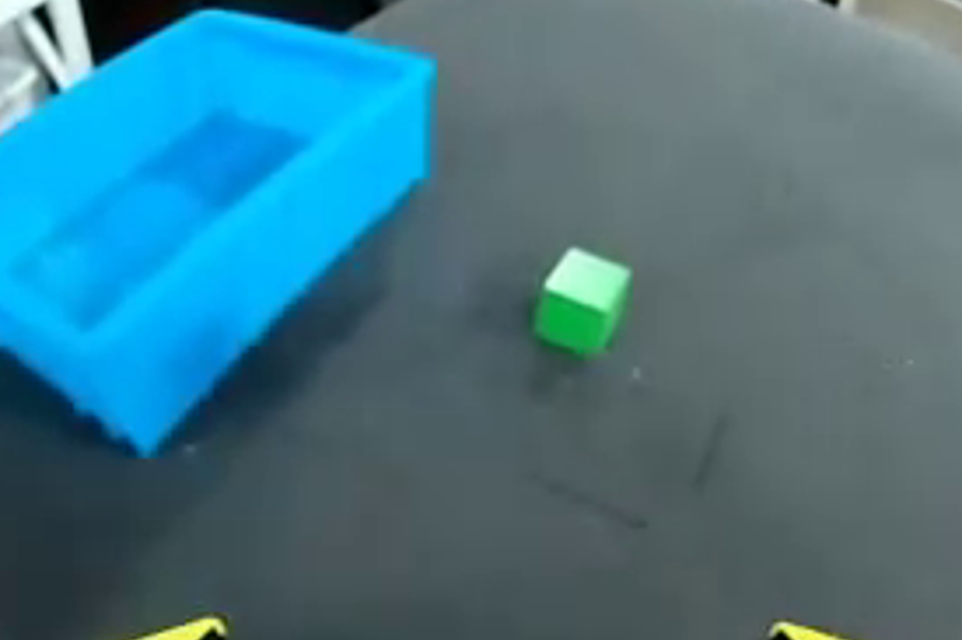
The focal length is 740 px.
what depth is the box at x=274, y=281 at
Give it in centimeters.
About 30.8 centimeters.
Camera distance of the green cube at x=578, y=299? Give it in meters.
About 0.304 meters.
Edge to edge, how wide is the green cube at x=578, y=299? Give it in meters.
About 0.037 meters.
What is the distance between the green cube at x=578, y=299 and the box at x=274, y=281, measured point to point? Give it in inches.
About 5.1 inches.
